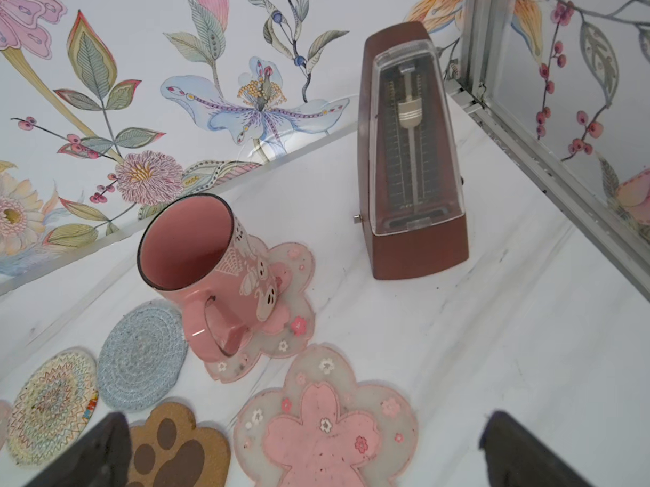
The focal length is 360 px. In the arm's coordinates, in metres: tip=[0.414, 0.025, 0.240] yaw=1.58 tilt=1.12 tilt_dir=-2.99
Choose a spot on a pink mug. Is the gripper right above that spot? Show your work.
Pink mug: at (215, 288)
Spot straight below the gripper: (380, 483)
Gap right in the picture ≈ -0.100 m
Gap up in the picture ≈ 0.114 m
Picture right, in the arm's axes = (cos(yaw), sin(yaw)) = (cos(1.58), sin(1.58)) = (-0.009, 1.000)
Picture up, in the arm's axes = (-sin(yaw), cos(yaw)) = (-1.000, -0.009)
Move = gap right × picture right + gap up × picture up = -0.100 × (-0.009, 1.000) + 0.114 × (-1.000, -0.009) = (-0.113, -0.101) m
Target = tip + move = (0.414, 0.025) + (-0.113, -0.101) = (0.301, -0.076) m
Length of the move = √((-0.113)² + (-0.101)²) = 0.152 m
Lined up (within 0.02 m)? 0.152 ≥ 0.02, so no
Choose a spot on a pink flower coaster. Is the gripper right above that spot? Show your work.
Pink flower coaster: at (325, 435)
Spot straight below the gripper: (380, 483)
Gap right in the picture ≈ -0.041 m
Gap up in the picture ≈ 0.032 m
Picture right, in the arm's axes = (cos(yaw), sin(yaw)) = (cos(1.58), sin(1.58)) = (-0.009, 1.000)
Picture up, in the arm's axes = (-sin(yaw), cos(yaw)) = (-1.000, -0.009)
Move = gap right × picture right + gap up × picture up = -0.041 × (-0.009, 1.000) + 0.032 × (-1.000, -0.009) = (-0.032, -0.041) m
Target = tip + move = (0.414, 0.025) + (-0.032, -0.041) = (0.382, -0.016) m
Length of the move = √((-0.032)² + (-0.041)²) = 0.052 m
Lined up (within 0.02 m)? 0.052 ≥ 0.02, so no
